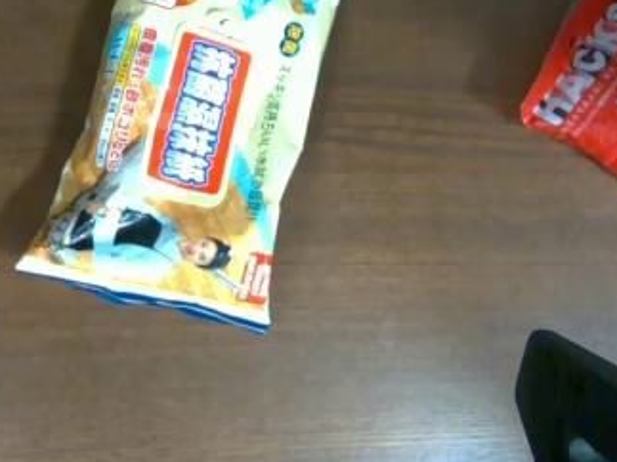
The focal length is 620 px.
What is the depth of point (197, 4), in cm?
34.5
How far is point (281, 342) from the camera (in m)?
0.359
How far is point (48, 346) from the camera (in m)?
0.341
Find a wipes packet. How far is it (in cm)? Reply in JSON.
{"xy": [155, 237], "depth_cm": 32.1}
